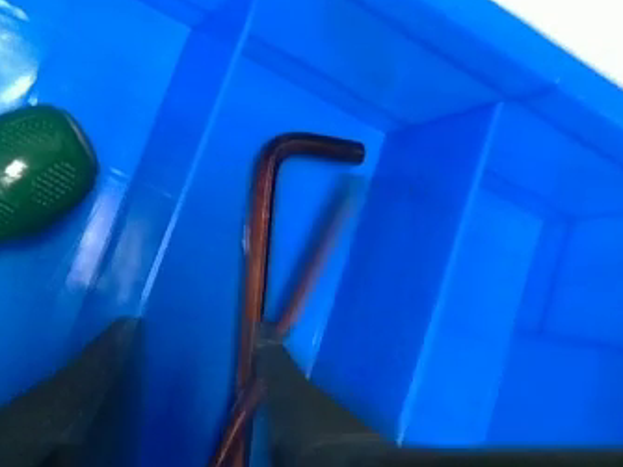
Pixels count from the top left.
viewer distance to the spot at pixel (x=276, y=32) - 0.226 meters.
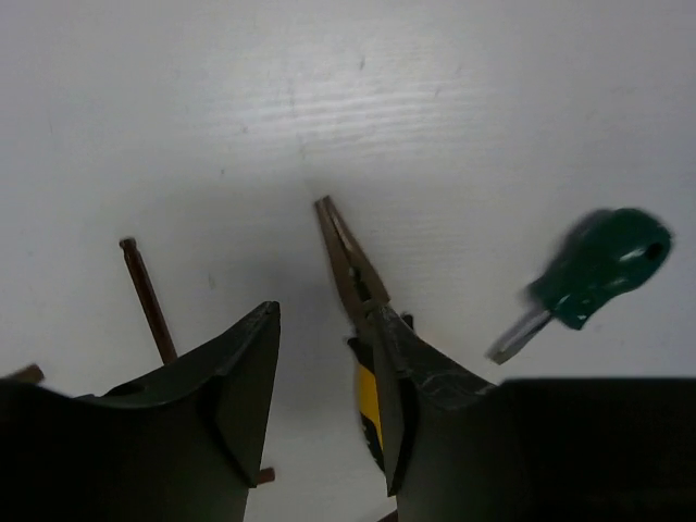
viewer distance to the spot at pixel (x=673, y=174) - 0.197 meters.
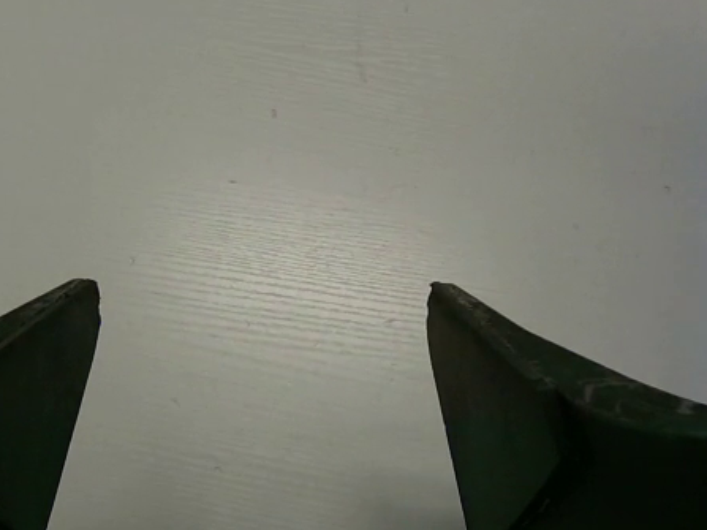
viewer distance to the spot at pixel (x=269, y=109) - 0.379 meters.
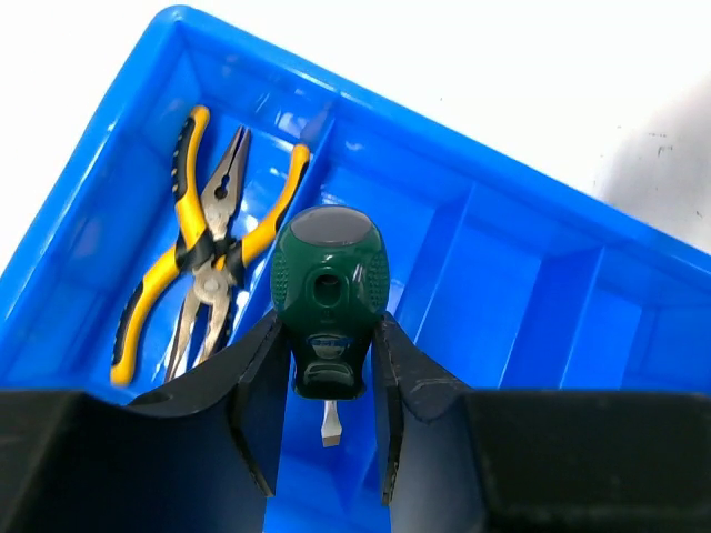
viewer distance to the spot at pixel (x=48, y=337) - 0.200 meters.
